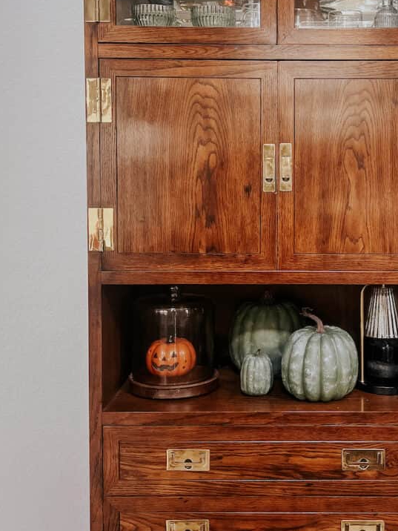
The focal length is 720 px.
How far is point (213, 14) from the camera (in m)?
1.837
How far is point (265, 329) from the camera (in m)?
2.061
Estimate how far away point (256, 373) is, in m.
1.933
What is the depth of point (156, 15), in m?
1.830
